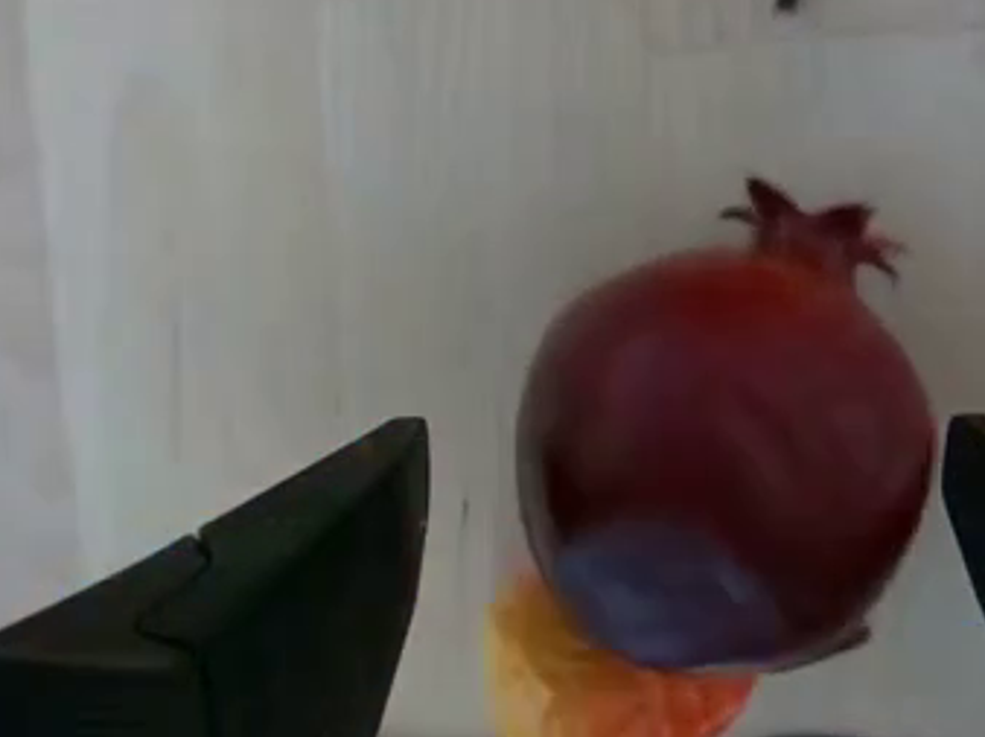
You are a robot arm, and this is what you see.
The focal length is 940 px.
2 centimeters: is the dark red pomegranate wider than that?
yes
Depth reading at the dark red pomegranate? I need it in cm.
8.8 centimeters
